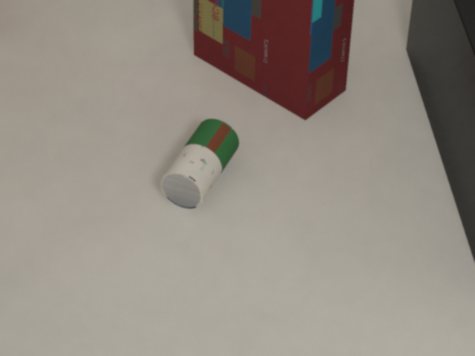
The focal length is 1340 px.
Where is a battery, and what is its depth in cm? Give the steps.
Location: (200, 163)
Opposite edges: (173, 203), (225, 124)
Apparent span = √((225 − 173)² + (203 − 124)²) = 95 px
Real span ≈ 5.5 cm
Depth = focal length × real span ÷ apparent span = 1340 × 5.5 ÷ 95 = 77.6 cm
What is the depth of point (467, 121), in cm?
71.6
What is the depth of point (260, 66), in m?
0.81
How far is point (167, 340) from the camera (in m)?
0.68
